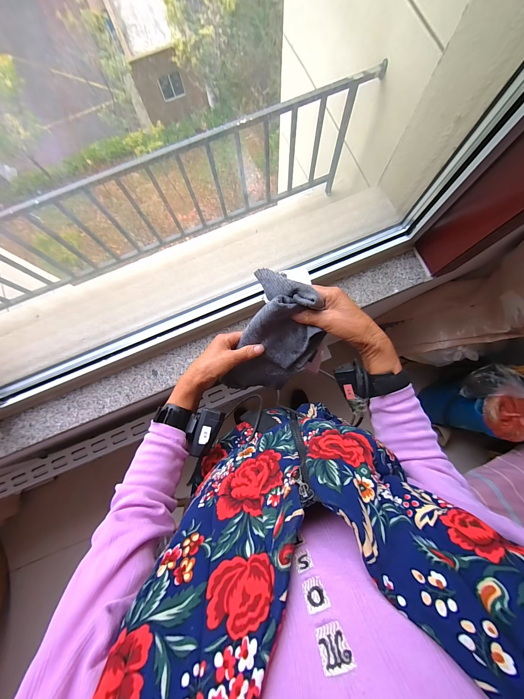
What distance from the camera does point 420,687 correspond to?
0.416ft

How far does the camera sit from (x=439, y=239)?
2.222ft

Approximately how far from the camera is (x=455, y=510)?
202 millimetres

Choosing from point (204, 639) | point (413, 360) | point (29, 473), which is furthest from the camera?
point (413, 360)

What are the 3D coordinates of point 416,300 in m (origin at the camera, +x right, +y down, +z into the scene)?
(0.577, -0.183, 1.017)

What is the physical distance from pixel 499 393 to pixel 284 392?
830 millimetres

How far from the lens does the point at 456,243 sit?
0.648 meters

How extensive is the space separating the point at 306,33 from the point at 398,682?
2171 mm

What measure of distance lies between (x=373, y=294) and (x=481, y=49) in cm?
44.2

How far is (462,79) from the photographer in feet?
1.536

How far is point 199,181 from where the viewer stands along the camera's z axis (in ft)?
3.956

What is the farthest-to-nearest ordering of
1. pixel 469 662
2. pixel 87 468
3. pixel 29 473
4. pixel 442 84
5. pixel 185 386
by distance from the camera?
pixel 87 468 > pixel 29 473 > pixel 442 84 > pixel 185 386 > pixel 469 662

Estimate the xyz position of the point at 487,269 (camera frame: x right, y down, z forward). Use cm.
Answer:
(71.9, -25.6, 87.2)

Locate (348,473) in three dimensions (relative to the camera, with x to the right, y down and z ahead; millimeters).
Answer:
(67, 96, 213)

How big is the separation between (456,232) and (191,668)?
2.689ft

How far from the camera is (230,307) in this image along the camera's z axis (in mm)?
695

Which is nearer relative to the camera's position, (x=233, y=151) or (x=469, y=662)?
(x=469, y=662)

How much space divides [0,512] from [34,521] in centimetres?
21.5

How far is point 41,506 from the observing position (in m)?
1.319

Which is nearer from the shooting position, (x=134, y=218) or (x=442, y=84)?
(x=442, y=84)

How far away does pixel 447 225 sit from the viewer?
644mm

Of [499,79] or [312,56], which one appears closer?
[499,79]

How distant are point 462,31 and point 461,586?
74.1cm
